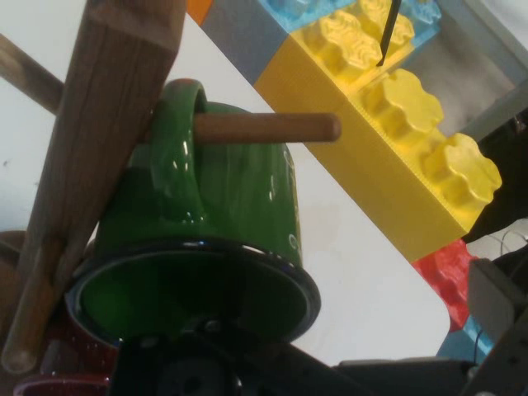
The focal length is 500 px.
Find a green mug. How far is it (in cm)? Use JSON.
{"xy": [196, 241], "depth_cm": 15.0}
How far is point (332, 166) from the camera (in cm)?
92.2
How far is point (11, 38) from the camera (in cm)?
46.6
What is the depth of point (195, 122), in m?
0.148
